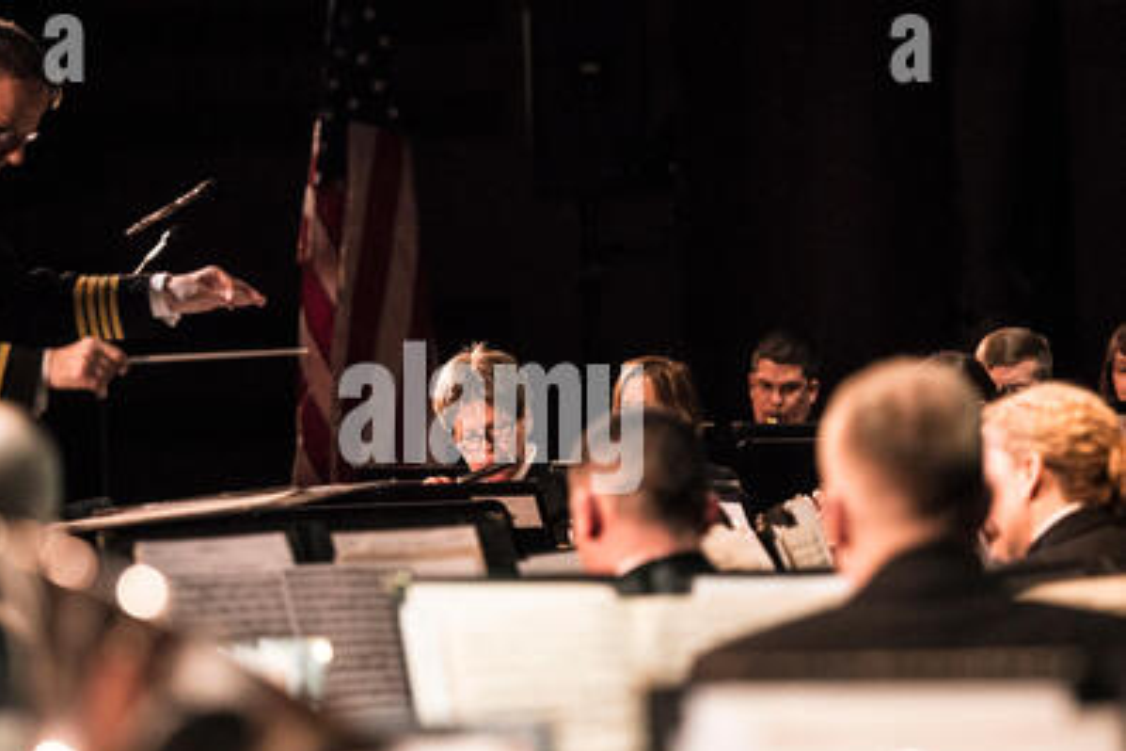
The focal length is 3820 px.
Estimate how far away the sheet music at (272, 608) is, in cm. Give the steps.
Opposite edges: (133, 558), (401, 639)
Real span ≈ 39.9 cm
Apparent span = √((401 - 133)² + (639 - 558)²) = 280 px
Depth = focal length · real span / apparent span = 3820 · 39.9 / 280 = 544.4 cm
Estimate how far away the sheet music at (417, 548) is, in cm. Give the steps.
Opposite edges: (333, 551), (483, 551)
Real span ≈ 26.4 cm
Apparent span = 483 - 333 = 150 px
Depth = focal length · real span / apparent span = 3820 · 26.4 / 150 = 672.3 cm
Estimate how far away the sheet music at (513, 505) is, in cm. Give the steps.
Opposite edges: (472, 499), (537, 499)
Real span ≈ 14.5 cm
Apparent span = 537 - 472 = 65 px
Depth = focal length · real span / apparent span = 3820 · 14.5 / 65 = 852.2 cm
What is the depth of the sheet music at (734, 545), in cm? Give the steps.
Opposite edges: (702, 549), (767, 552)
Real span ≈ 13.4 cm
Apparent span = √((767 - 702)² + (552 - 549)²) = 65 px
Depth = focal length · real span / apparent span = 3820 · 13.4 / 65 = 787.5 cm
